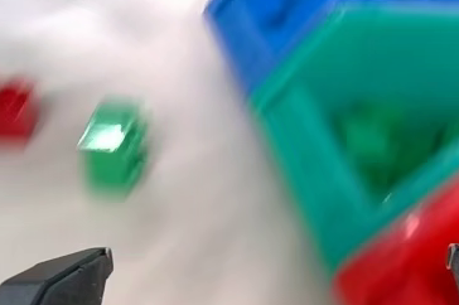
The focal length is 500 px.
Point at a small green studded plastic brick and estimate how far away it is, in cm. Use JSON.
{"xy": [112, 146], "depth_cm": 21.5}
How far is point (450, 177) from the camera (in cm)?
15.6
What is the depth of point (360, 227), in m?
0.17
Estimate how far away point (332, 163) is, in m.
0.20
